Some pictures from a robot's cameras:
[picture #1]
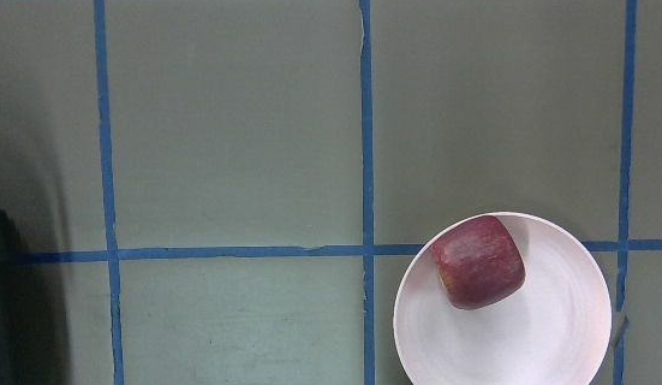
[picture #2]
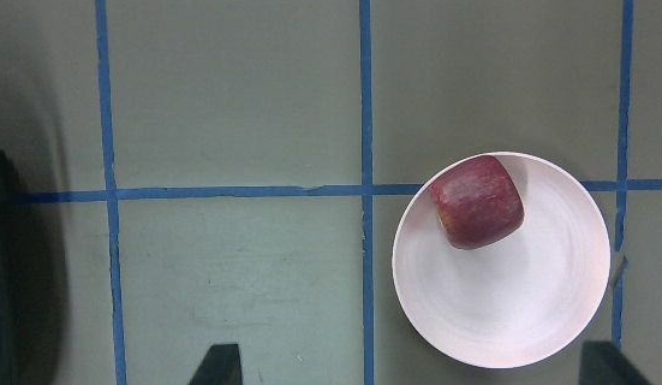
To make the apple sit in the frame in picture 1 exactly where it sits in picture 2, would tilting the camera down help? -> Yes.
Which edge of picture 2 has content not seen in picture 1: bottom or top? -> Bottom.
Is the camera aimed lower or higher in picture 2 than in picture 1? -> Lower.
